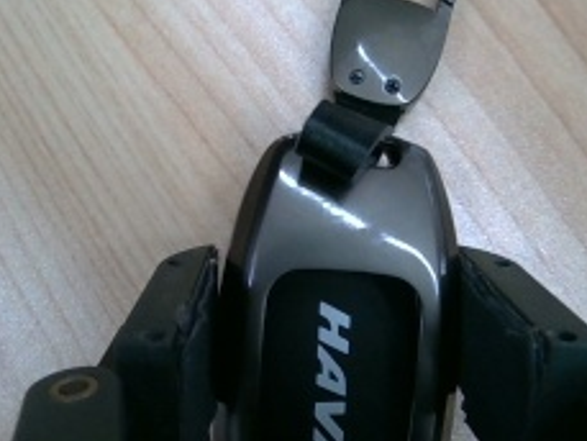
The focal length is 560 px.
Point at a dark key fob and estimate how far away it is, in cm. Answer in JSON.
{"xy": [337, 373], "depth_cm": 8.0}
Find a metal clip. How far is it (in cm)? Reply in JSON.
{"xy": [390, 32], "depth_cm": 10.1}
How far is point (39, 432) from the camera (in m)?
0.06
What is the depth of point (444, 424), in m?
0.08
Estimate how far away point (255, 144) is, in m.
0.11
